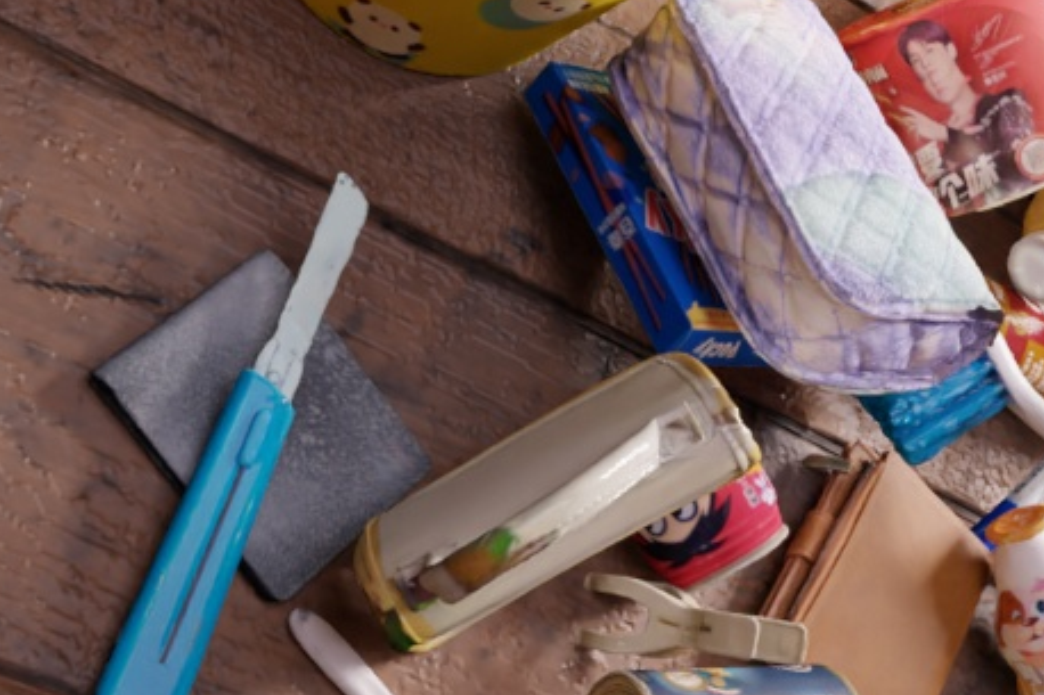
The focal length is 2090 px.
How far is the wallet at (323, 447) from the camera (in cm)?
86.3
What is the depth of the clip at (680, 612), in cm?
90.4
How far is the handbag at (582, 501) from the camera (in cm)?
81.6
